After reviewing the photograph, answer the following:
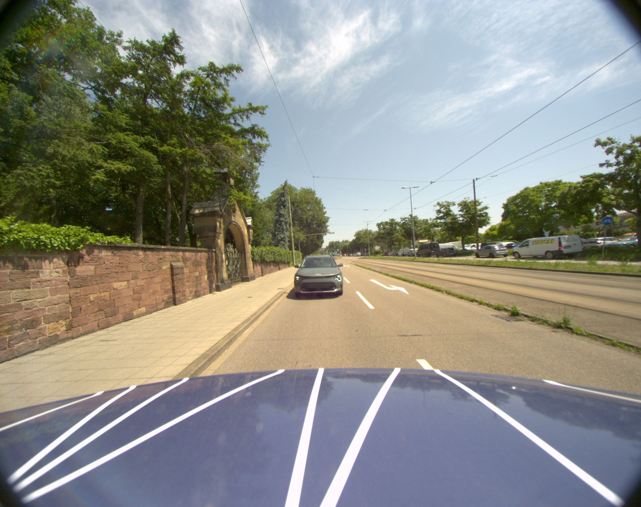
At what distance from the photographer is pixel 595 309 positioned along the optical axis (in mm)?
5499

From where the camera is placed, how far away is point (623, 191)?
1585 cm

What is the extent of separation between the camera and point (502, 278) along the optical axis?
11292 millimetres

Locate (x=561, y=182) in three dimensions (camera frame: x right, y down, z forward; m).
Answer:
(47.33, -14.56, 44.36)

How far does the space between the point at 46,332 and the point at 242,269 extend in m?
10.2

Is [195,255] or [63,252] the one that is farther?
[195,255]

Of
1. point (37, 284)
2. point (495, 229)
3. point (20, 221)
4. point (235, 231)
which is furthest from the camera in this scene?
point (495, 229)

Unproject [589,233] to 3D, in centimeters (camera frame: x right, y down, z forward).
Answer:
(5781, -484, 4852)

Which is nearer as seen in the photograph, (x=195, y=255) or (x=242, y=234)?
(x=195, y=255)

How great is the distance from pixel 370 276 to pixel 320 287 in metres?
9.19

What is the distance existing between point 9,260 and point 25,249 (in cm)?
23

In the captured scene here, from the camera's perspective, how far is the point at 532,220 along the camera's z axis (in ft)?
157

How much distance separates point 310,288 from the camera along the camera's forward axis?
7.35 meters

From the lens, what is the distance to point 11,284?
3621mm

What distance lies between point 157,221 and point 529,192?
65.1 metres

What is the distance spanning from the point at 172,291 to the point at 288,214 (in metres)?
33.0

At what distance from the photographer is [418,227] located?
5343 cm

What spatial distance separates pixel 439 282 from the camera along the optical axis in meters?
11.4

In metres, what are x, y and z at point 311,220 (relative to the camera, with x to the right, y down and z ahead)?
(-2.27, -8.15, 51.52)

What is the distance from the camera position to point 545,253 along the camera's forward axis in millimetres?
19361

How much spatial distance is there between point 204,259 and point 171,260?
2.04 m

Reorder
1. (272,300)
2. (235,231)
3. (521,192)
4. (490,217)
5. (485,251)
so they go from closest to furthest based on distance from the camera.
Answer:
(272,300) < (235,231) < (485,251) < (490,217) < (521,192)

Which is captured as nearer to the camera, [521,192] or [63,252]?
[63,252]
